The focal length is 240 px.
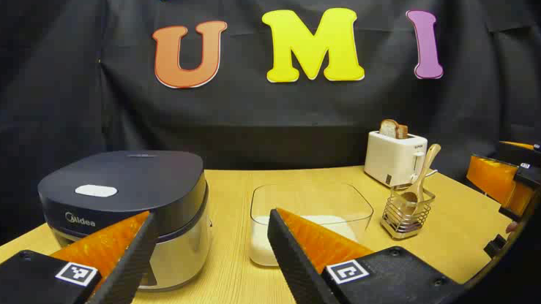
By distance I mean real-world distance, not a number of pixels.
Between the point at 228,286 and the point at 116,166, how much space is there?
0.830 feet

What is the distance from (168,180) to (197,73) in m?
0.650

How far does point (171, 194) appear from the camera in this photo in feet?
0.711

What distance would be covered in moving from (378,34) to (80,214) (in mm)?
886

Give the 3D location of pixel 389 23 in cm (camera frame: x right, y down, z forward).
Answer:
(44.7, -46.2, 61.4)

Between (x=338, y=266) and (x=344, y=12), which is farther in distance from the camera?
(x=344, y=12)

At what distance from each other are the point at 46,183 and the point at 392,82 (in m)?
0.894

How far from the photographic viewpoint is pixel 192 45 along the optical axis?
75.5cm

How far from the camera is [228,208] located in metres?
0.542

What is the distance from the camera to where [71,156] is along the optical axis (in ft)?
2.319

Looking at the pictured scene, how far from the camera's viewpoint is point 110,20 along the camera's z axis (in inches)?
27.48

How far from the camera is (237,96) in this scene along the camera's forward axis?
77.3 centimetres

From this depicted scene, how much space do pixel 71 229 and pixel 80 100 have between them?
0.872 metres

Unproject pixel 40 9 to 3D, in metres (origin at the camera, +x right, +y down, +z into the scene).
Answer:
(-0.847, -0.599, 0.373)

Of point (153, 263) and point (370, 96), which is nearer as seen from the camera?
point (153, 263)

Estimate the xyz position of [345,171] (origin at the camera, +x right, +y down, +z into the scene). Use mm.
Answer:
(270, 83, 797)

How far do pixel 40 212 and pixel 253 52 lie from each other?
1.153m

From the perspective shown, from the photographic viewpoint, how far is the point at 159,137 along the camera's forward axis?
82.4 centimetres

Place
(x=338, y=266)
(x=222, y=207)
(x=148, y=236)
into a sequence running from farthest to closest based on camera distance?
1. (x=222, y=207)
2. (x=148, y=236)
3. (x=338, y=266)

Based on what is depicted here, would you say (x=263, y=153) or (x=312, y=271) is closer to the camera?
(x=312, y=271)

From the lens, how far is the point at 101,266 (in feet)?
0.232

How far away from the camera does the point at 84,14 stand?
58.5cm

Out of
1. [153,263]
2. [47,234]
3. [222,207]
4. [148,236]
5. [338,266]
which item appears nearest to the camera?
[338,266]
